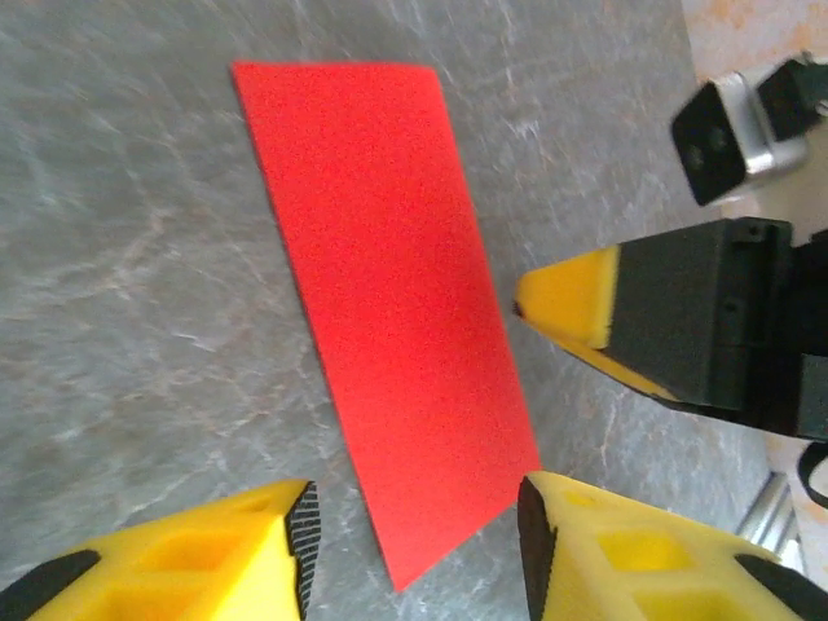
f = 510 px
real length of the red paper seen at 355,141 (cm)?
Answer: 19.8cm
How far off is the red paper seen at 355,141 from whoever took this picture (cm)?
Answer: 19.7cm
